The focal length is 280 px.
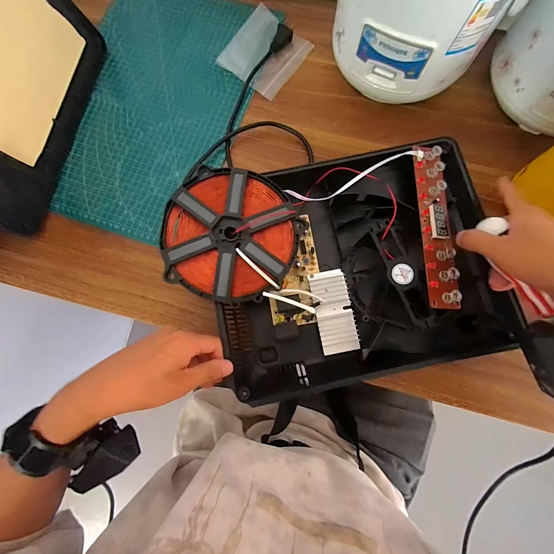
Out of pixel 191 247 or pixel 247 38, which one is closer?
pixel 191 247

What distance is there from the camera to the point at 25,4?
0.36 metres

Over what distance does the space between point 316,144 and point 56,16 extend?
0.41 m

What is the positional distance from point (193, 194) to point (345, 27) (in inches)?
11.84

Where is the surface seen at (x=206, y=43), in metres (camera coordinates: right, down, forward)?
(-0.118, -0.390, 0.467)

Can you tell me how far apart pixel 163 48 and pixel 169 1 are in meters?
0.10

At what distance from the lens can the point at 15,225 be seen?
1.280 feet

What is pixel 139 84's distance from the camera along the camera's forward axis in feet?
1.46

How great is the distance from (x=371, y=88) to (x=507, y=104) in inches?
7.80

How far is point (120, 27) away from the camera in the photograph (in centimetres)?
46.9

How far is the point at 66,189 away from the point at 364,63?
1.502 feet

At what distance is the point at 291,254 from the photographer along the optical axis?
0.33 meters

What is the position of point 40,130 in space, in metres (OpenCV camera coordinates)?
(-0.330, -0.205, 0.390)

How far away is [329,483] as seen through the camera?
0.31 metres

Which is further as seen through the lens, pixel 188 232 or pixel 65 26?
pixel 65 26

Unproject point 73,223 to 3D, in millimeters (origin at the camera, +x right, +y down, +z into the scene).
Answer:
(-298, -77, 408)

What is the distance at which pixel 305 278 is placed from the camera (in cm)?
36.2

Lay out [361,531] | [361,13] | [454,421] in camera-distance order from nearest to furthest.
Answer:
[361,531], [361,13], [454,421]

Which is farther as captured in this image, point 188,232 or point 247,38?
point 247,38

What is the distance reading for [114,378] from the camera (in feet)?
0.77

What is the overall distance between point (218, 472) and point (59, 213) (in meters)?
0.41

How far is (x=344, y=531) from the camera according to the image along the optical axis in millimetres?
262

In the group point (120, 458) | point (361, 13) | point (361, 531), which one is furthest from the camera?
point (361, 13)
